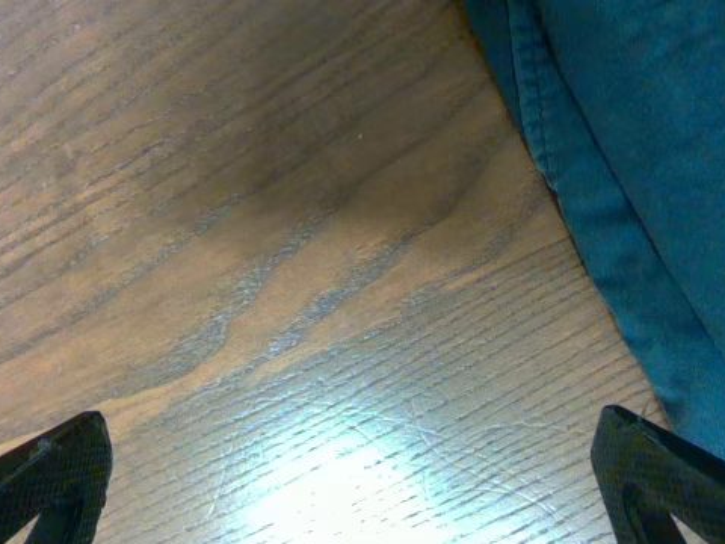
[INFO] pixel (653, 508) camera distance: 0.084 m.
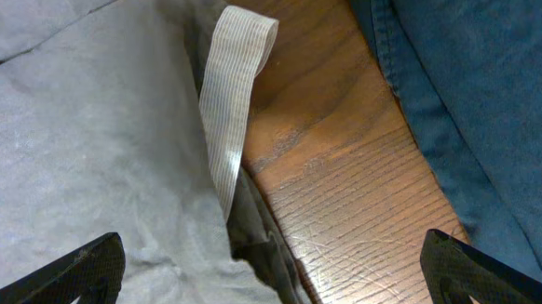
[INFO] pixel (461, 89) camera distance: 0.155 m.
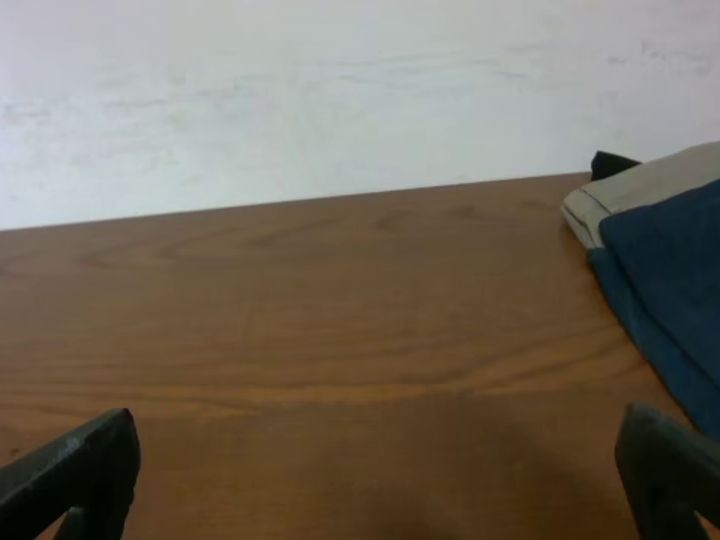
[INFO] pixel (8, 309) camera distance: 0.472 m.
